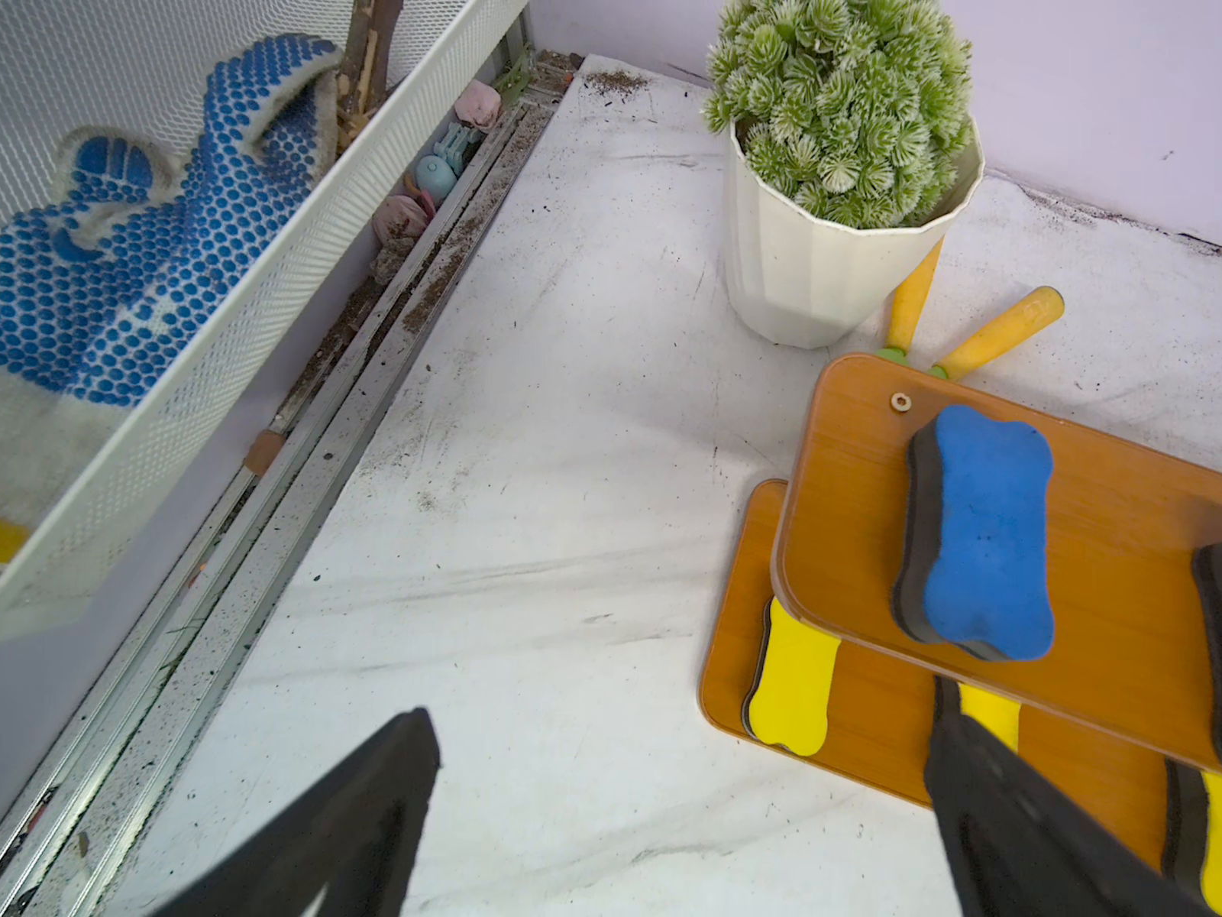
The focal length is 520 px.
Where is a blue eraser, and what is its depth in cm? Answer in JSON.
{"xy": [973, 571], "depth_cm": 14.7}
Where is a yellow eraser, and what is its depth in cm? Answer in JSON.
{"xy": [785, 711], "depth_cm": 25.4}
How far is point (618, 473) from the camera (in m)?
0.322
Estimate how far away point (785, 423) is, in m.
0.343
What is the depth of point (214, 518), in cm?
32.8
